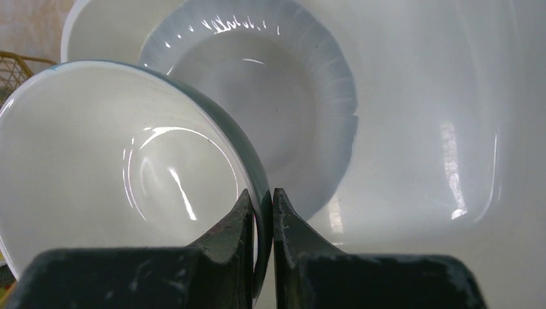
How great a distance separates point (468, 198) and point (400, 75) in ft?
0.363

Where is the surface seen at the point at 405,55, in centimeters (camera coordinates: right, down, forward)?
(10.3, -7.8, 21.5)

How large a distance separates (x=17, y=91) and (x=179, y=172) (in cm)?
9.0

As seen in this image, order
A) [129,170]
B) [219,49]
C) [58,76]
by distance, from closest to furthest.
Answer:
[58,76], [129,170], [219,49]

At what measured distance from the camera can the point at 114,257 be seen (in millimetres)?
34

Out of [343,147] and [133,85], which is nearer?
[133,85]

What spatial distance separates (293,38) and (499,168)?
19.1cm

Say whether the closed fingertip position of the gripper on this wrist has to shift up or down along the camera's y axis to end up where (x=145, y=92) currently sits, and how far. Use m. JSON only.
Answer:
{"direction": "up", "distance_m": 0.056}

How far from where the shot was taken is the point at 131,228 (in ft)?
0.633

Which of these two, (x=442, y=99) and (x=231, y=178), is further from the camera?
(x=442, y=99)

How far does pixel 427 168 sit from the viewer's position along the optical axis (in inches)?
8.79

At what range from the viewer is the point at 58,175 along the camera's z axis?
170 mm

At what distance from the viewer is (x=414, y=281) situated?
0.105 ft

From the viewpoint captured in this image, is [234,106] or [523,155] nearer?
[523,155]

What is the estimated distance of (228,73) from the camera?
10.45 inches

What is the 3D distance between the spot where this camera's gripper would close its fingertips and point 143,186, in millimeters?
95

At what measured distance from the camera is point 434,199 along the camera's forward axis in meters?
0.226

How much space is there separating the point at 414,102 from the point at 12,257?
282 millimetres

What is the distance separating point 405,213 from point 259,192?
0.168 metres

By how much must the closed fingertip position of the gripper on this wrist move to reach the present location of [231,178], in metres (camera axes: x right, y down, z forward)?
(-0.023, -0.006, 0.029)

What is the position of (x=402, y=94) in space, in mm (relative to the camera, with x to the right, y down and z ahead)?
(103, -49, 221)

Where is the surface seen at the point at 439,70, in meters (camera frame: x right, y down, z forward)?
(0.126, -0.065, 0.209)

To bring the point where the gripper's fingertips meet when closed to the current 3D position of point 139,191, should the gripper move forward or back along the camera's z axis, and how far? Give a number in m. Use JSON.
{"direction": "forward", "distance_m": 0.043}

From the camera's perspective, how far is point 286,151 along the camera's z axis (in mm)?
259

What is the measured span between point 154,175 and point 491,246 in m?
0.263

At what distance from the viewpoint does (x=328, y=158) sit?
0.247m

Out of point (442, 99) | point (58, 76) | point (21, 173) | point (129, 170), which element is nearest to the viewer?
point (58, 76)
